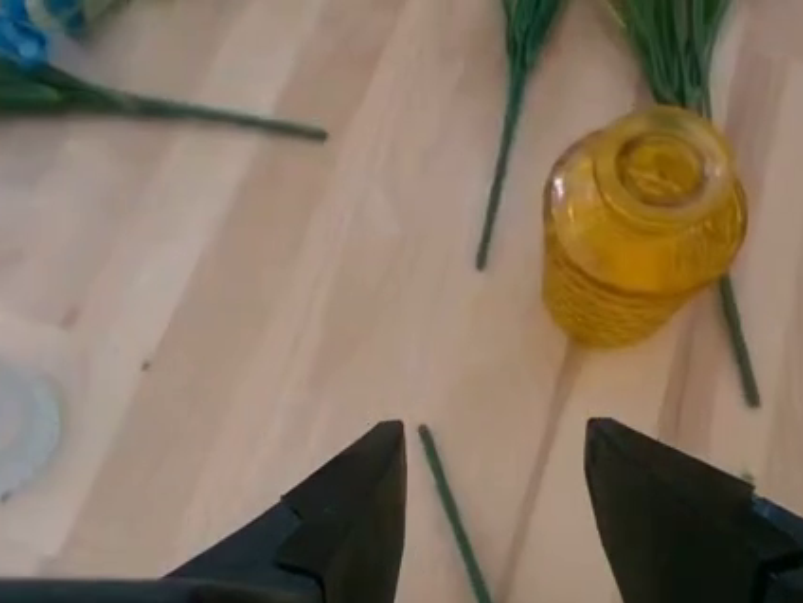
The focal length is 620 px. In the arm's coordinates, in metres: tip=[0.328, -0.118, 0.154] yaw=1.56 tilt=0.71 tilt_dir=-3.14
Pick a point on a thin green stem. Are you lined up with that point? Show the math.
Thin green stem: pixel (464, 550)
Going straight down, the gripper lands at: (466, 524)
Gap right in the image ≈ -0.001 m
Gap up in the image ≈ -0.011 m
Image right, in the arm's axes = (cos(yaw), sin(yaw)) = (cos(1.56), sin(1.56)) = (0.011, 1.000)
Image up, in the arm's axes = (-sin(yaw), cos(yaw)) = (-1.000, 0.011)
Move = gap right × image right + gap up × image up = -0.001 × (0.011, 1.000) + (-0.011) × (-1.000, 0.011) = (0.011, -0.001) m
Target = tip + move = (0.328, -0.118) + (0.011, -0.001) = (0.339, -0.119) m
Length of the move = √(0.011² + (-0.001)²) = 0.011 m
Lined up (within 0.02 m)? 0.011 < 0.02, so yes
